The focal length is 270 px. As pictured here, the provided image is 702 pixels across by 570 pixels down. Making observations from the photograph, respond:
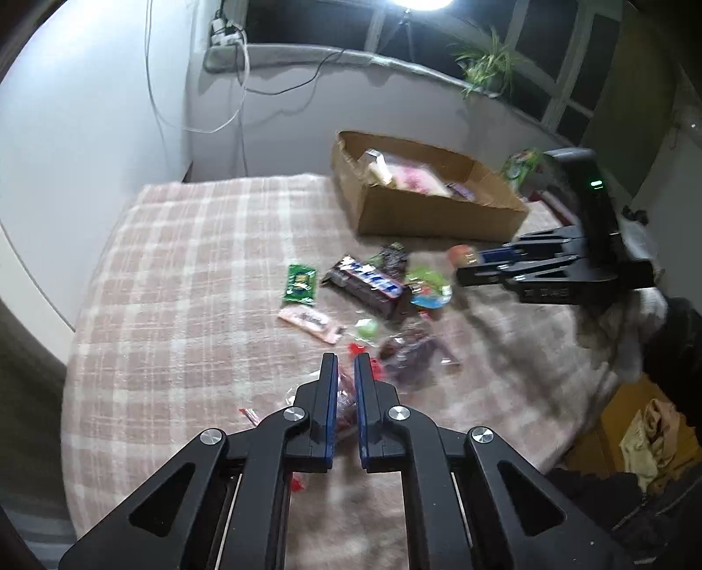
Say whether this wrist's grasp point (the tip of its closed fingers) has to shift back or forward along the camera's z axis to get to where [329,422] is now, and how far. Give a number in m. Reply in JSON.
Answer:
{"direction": "back", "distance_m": 0.052}

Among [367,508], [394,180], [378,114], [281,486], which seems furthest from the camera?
[378,114]

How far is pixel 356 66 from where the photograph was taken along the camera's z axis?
20.61 inches

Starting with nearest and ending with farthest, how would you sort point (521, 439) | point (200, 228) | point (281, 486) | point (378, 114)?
point (281, 486) → point (521, 439) → point (200, 228) → point (378, 114)

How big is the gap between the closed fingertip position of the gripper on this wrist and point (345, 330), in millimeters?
75

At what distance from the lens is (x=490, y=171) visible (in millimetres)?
373

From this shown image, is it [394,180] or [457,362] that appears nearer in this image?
[457,362]

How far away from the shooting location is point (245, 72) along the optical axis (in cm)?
44.6

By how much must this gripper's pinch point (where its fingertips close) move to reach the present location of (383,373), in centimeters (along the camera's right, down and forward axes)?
(2.5, 1.9, 4.0)

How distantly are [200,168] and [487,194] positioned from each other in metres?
0.727

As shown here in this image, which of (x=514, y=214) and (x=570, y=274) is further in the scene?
(x=514, y=214)

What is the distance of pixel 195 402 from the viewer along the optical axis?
0.486 feet

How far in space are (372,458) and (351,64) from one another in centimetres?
78.0

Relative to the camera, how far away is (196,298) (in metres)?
0.199

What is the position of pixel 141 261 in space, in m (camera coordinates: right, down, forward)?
(-0.201, -0.030, 0.209)

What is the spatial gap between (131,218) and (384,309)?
309mm

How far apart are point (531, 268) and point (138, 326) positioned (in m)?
0.309

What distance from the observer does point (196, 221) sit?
25.7 centimetres

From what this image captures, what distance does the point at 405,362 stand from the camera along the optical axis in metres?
0.171

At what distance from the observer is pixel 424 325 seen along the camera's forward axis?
0.216 m

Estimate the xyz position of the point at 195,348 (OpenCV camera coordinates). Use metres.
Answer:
(-0.110, 0.041, 0.172)

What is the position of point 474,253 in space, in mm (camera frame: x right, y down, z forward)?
(125, -38, 243)

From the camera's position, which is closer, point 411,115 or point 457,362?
point 457,362

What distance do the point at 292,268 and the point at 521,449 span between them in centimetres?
25.4

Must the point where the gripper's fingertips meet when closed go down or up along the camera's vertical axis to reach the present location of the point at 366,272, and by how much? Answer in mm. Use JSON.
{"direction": "up", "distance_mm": 51}

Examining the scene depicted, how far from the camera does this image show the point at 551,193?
87.7 centimetres

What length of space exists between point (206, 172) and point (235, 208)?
1.726 ft
